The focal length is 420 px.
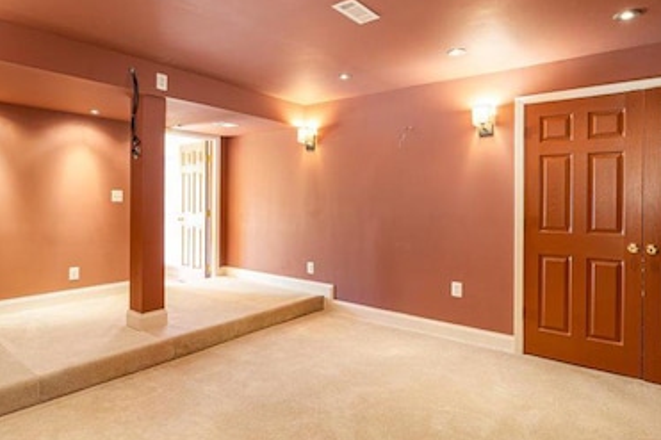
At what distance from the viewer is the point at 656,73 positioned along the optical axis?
3.23m

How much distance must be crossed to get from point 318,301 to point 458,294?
1.67m

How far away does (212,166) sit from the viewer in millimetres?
6140

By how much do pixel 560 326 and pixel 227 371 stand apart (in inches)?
109

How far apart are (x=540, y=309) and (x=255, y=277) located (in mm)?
3553

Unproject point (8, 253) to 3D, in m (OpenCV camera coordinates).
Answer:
(-3.28, 0.33, 4.14)

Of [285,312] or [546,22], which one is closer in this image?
[546,22]

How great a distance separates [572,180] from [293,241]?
10.5ft

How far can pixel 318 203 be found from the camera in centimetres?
524

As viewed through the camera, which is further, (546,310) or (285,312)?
(285,312)

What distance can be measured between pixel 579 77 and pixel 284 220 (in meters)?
3.58

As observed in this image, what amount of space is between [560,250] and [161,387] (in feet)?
10.9

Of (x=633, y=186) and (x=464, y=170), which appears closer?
(x=633, y=186)

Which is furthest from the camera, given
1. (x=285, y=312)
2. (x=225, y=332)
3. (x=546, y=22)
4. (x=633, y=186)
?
(x=285, y=312)

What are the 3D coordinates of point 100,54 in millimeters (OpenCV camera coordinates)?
(-1832, -1320, 3174)

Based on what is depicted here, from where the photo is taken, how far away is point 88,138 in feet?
15.4

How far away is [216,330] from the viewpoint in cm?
387

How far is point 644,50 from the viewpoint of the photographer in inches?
129

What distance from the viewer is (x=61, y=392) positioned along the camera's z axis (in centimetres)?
281

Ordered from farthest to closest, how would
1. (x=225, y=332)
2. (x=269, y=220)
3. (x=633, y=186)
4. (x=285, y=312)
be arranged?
(x=269, y=220), (x=285, y=312), (x=225, y=332), (x=633, y=186)

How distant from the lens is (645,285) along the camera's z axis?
3369 millimetres

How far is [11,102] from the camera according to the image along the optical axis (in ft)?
13.0

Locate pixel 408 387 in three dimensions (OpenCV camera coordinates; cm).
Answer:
(55, 119, 317)
